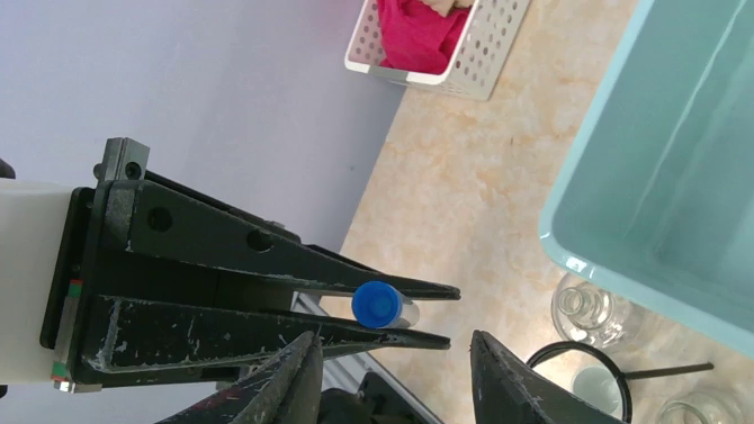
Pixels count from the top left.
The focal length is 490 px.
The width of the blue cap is sixteen millimetres.
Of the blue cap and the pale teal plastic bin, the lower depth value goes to the blue cap.
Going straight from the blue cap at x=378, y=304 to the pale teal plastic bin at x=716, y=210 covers three hundred forty-nine millimetres.
